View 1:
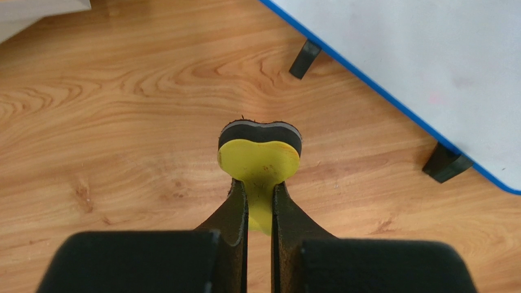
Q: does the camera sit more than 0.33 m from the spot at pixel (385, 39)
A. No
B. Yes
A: A
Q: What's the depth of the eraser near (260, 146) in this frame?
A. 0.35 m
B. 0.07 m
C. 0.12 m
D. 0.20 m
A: C
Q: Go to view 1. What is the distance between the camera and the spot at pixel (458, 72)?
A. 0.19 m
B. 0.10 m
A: A
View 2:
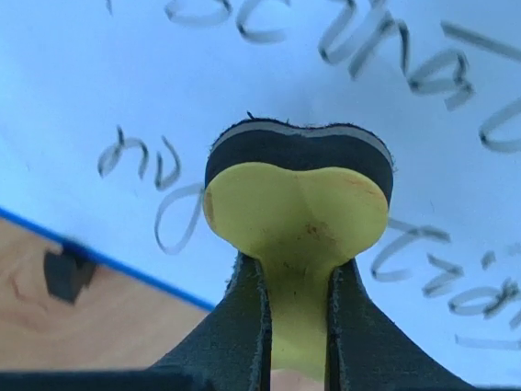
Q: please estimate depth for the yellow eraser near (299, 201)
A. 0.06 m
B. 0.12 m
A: B
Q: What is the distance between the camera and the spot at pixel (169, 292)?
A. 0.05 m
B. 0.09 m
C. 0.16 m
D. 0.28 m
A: D
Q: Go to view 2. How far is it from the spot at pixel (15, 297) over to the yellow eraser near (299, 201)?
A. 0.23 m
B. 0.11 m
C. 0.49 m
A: A
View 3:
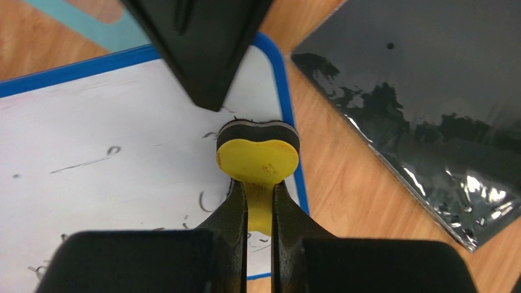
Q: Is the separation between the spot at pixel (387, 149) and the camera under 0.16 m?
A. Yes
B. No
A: B
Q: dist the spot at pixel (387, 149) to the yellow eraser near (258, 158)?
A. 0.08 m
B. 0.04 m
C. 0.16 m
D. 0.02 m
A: C
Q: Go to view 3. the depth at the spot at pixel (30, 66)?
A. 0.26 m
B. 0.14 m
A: A
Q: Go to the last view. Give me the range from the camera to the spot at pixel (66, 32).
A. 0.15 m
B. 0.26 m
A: B
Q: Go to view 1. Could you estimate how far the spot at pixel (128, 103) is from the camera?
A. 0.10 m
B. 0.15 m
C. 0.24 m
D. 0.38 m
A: C
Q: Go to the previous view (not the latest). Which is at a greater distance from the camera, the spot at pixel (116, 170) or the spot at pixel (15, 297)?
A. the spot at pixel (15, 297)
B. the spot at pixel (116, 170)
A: A
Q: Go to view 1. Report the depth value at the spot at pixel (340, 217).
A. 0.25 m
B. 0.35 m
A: A
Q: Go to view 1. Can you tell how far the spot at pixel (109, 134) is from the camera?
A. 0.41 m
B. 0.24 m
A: B
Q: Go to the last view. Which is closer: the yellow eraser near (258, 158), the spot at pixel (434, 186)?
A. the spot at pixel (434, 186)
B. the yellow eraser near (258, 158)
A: B
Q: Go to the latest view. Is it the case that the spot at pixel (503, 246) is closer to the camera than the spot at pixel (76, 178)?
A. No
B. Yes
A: A
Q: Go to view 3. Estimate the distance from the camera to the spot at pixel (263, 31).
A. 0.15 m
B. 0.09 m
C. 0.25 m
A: C
